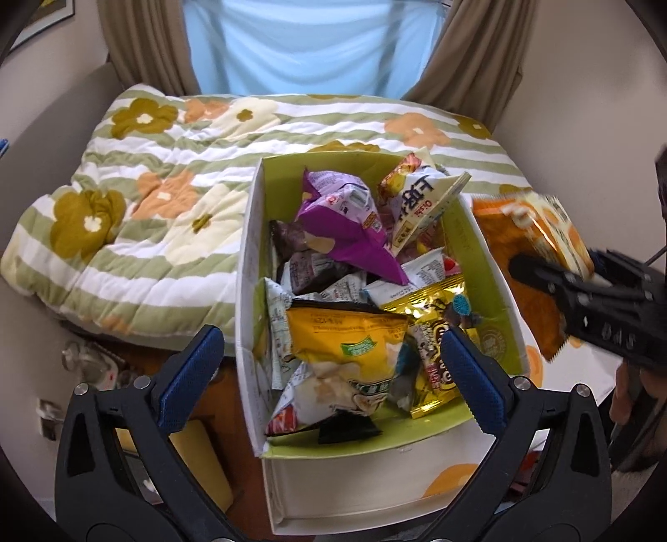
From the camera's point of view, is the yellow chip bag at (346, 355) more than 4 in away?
yes

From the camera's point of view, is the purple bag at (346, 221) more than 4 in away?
yes

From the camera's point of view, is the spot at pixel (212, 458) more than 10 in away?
yes

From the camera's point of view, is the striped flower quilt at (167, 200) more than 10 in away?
yes

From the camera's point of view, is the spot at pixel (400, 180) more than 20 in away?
no

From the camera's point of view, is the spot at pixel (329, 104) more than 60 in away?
no

